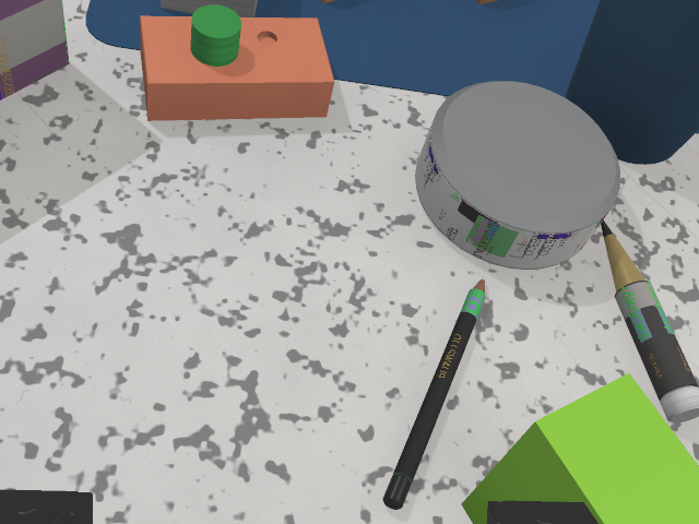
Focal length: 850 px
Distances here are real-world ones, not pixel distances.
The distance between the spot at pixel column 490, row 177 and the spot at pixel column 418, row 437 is 11.0 cm.
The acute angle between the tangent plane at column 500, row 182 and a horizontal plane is 0 degrees.
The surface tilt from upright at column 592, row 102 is 7 degrees.
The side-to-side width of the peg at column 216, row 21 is 2.1 cm.
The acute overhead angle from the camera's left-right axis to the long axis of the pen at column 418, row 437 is 67 degrees.
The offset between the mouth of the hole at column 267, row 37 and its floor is 0.3 cm.
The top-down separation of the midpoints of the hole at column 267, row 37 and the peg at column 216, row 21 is 2.6 cm.
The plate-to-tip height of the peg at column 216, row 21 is 1.6 cm.
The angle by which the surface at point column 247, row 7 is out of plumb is 1 degree.
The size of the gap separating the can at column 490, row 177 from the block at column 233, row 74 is 4.7 cm.
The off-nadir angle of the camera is 36 degrees.
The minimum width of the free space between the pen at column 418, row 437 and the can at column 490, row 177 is 0.8 cm.
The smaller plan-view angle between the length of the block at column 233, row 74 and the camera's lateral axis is 12 degrees.
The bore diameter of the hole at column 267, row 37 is 0.9 cm.
